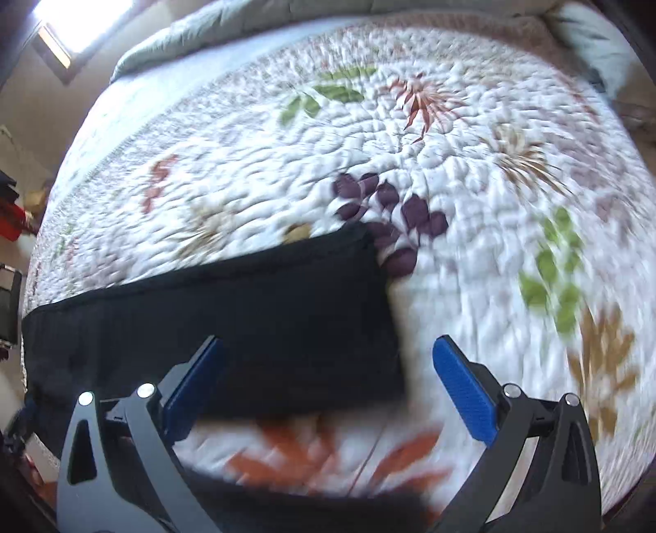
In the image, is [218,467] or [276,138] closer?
[218,467]

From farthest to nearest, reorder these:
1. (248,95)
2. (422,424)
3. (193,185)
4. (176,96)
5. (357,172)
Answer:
(176,96), (248,95), (193,185), (357,172), (422,424)

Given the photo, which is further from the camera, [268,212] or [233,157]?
[233,157]

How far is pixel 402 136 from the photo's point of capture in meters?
0.179

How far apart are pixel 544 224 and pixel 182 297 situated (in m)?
0.274

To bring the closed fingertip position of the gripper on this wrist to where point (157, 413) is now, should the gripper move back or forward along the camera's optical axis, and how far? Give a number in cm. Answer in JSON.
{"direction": "back", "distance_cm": 7.5}

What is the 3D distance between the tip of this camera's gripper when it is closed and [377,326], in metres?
0.025

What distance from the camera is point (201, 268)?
0.165 meters

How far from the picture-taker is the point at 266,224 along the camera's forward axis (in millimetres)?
180

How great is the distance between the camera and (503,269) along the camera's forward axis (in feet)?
0.446

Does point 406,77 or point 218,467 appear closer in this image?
point 218,467

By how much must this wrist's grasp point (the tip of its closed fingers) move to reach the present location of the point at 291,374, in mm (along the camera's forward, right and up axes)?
(3, -23, -22)

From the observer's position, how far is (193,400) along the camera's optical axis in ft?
0.241

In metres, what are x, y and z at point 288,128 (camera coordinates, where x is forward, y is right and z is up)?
(0.214, -0.041, 0.137)

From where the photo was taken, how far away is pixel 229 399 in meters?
0.135

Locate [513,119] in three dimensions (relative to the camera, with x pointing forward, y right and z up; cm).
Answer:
(16.3, 17.8, 14.6)

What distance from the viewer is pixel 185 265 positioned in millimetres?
175

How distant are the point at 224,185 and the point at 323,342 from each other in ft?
0.536

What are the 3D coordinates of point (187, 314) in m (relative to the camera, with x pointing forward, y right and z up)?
(0.154, -0.100, -0.031)

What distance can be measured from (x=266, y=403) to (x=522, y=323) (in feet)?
0.550

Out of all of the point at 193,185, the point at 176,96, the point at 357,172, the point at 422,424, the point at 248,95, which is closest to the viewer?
the point at 422,424

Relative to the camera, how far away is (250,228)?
0.181 m

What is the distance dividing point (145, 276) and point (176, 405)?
0.173m

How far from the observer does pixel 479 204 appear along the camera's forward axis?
152 mm

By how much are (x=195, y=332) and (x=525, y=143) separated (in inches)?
12.18

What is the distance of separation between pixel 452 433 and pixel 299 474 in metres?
0.097

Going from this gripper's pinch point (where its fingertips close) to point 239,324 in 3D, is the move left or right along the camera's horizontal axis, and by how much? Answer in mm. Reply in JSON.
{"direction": "left", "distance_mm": 56}
